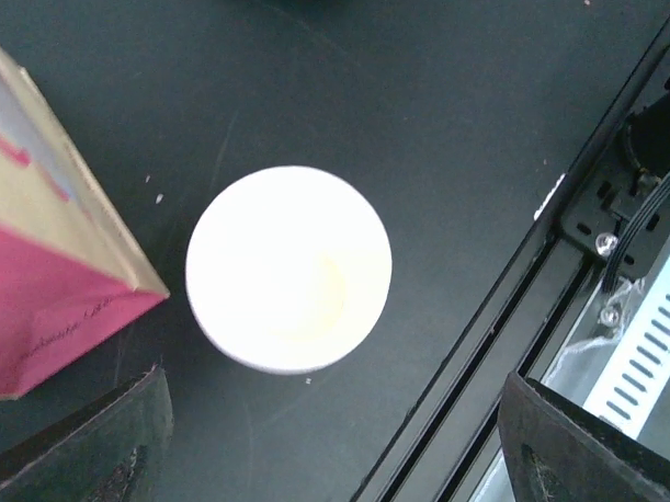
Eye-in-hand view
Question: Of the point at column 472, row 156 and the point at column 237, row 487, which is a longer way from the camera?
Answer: point at column 472, row 156

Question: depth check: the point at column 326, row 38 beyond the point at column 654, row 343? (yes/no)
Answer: yes

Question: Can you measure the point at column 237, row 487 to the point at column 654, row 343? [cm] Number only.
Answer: 29.1

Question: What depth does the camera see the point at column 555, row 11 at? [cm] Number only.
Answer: 34.9

